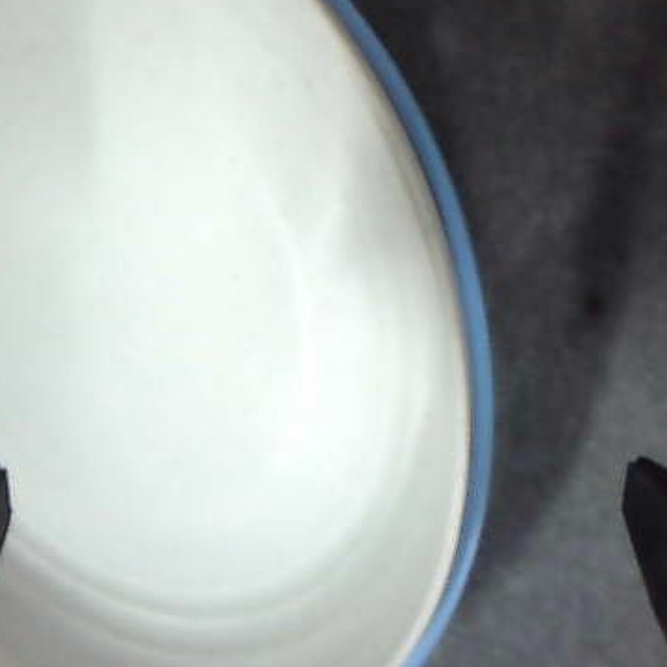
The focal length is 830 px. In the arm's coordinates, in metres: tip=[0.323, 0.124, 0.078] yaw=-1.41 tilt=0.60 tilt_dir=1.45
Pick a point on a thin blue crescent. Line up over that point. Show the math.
Thin blue crescent: at (480, 373)
Spot straight below the gripper: (446, 403)
Gap right in the picture ~ 0.007 m
Gap up in the picture ~ 0.007 m
Picture right, in the arm's axes = (cos(yaw), sin(yaw)) = (cos(-1.41), sin(-1.41)) = (0.160, -0.987)
Picture up, in the arm's axes = (-sin(yaw), cos(yaw)) = (0.987, 0.160)
Move = gap right * picture right + gap up * picture up = 0.007 * (0.160, -0.987) + 0.007 * (0.987, 0.160) = (0.008, -0.006) m
New position = tip + move = (0.323, 0.124) + (0.008, -0.006) = (0.331, 0.118) m
Distance to move = sqrt(0.008**2 + (-0.006)**2) = 0.010 m
Already lined up (within 0.02 m)? 0.010 < 0.02, so yes
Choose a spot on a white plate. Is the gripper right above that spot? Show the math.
White plate: at (100, 271)
Spot straight below the gripper: (446, 403)
Gap right in the picture ~ -0.091 m
Gap up in the picture ~ 0.015 m
Picture right, in the arm's axes = (cos(yaw), sin(yaw)) = (cos(-1.41), sin(-1.41)) = (0.160, -0.987)
Picture up, in the arm's axes = (-sin(yaw), cos(yaw)) = (0.987, 0.160)
Move = gap right * picture right + gap up * picture up = -0.091 * (0.160, -0.987) + 0.015 * (0.987, 0.160) = (0.000, 0.092) m
New position = tip + move = (0.323, 0.124) + (0.000, 0.092) = (0.323, 0.216) m
Distance to move = sqrt(0.000**2 + 0.092**2) = 0.092 m
Lined up (within 0.02 m)? 0.092 >= 0.02, so no
